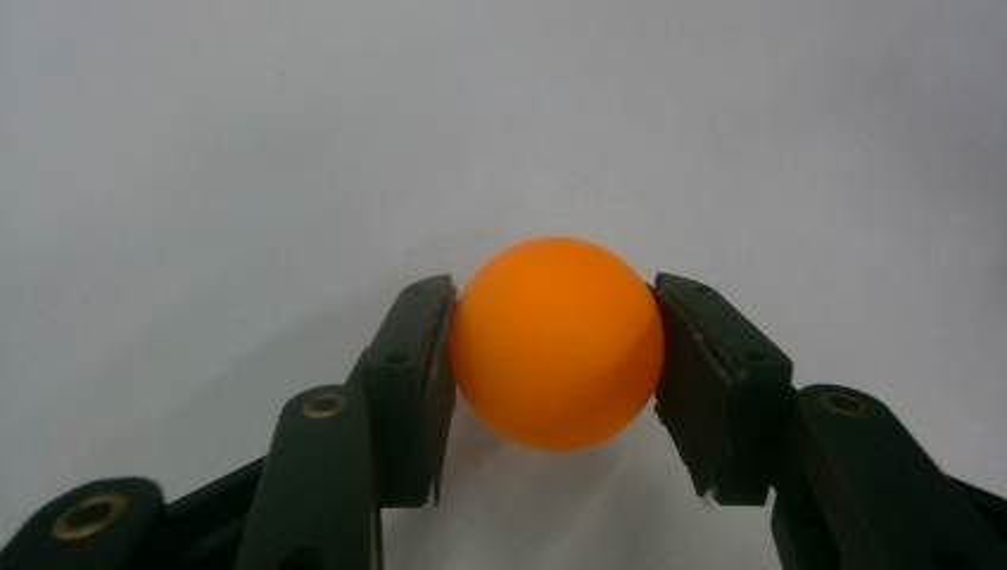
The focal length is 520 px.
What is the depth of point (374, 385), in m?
0.071
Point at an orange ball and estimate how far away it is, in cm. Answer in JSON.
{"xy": [556, 333], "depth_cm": 7.0}
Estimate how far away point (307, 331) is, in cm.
12.9
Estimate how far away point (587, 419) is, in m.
0.077
